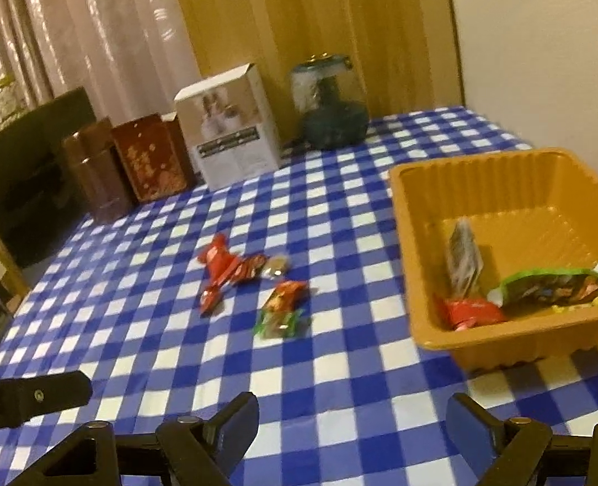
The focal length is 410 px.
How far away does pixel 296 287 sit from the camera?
1.276ft

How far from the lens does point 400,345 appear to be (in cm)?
30.9

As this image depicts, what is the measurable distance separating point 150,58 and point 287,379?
5.186ft

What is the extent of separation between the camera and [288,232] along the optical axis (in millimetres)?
518

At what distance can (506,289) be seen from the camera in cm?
27.9

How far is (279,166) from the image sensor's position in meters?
0.718

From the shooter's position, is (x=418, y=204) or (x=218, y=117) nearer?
(x=418, y=204)

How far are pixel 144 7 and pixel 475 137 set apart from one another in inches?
55.16

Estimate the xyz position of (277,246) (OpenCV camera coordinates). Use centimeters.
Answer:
(-2.6, 0.4, 49.7)

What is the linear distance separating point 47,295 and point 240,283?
0.375 metres

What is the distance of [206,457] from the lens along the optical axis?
73mm

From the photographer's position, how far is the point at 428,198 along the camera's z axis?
43.6 centimetres

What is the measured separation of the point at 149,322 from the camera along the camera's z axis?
0.442 m

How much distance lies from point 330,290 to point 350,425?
15.5 centimetres

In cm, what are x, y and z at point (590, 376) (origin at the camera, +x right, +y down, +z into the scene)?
(20.2, 8.8, 22.4)

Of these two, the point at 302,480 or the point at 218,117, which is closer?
the point at 302,480

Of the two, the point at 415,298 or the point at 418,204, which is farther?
the point at 418,204

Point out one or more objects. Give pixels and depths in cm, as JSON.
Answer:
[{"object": "green pouch", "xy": [547, 287], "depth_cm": 27.7}, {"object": "upright sachet", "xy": [464, 251], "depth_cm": 31.7}, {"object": "red wrapper", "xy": [470, 313], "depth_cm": 26.8}, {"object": "green-wrapped candy", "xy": [281, 324], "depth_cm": 35.6}, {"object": "long red packet", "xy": [222, 273], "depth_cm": 46.5}]
